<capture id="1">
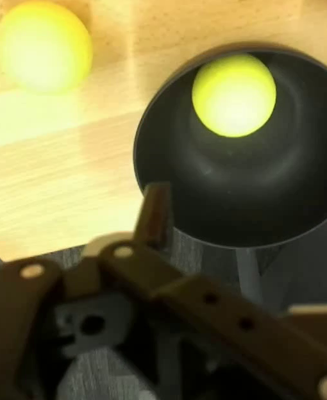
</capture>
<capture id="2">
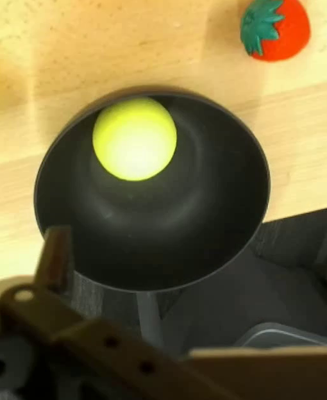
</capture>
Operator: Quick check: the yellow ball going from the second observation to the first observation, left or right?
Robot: right
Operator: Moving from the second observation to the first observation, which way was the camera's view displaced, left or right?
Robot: left
